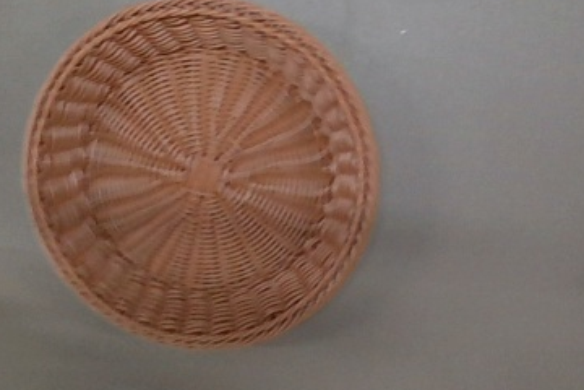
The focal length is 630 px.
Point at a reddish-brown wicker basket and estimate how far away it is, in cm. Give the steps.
Location: (203, 155)
Endpoints: (25, 171), (377, 171)
Size in pixels = 377 - 25 = 352 px
Real size ≈ 29.0 cm
Depth = focal length × real size / size in pixels = 630 × 29.0 / 352 = 51.9 cm
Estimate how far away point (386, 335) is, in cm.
60.0
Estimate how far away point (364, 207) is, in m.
0.52
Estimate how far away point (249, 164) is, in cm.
55.5
